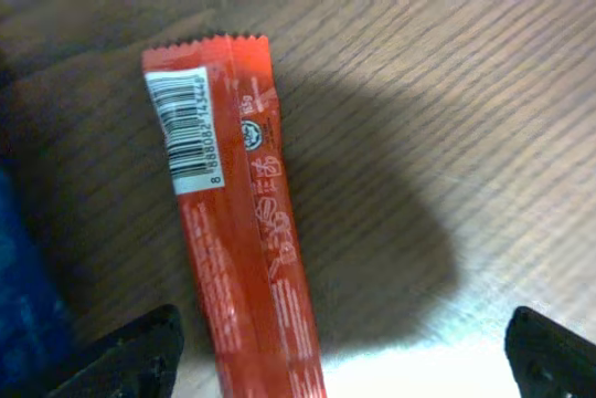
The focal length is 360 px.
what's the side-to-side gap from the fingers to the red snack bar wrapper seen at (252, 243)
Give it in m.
0.023 m left
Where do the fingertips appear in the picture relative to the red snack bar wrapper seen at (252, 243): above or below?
Below
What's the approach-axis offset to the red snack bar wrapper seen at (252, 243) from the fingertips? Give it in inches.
0.3 in
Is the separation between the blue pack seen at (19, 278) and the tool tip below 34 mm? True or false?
False
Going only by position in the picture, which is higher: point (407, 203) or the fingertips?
Point (407, 203)
